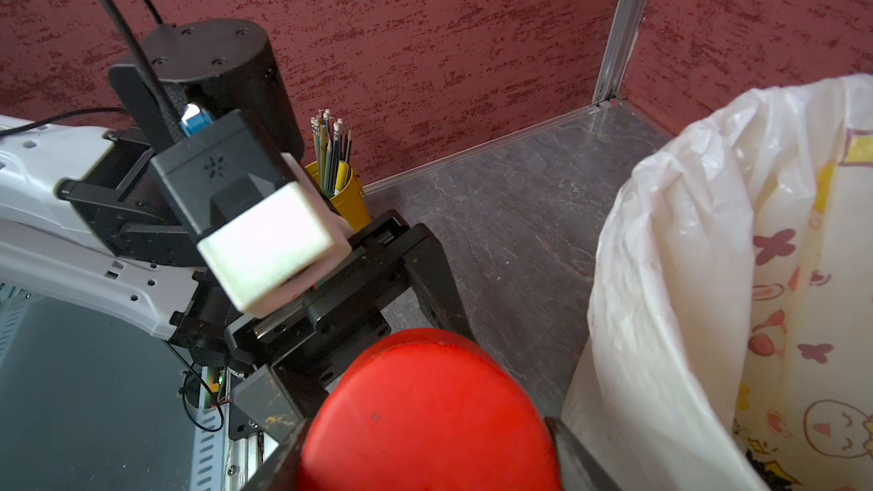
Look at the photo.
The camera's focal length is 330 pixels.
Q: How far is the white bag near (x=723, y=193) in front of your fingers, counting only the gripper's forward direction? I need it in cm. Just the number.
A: 9.2
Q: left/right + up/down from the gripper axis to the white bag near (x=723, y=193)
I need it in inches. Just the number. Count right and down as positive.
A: [5.6, -1.7]
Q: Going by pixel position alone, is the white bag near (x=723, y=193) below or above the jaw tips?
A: above
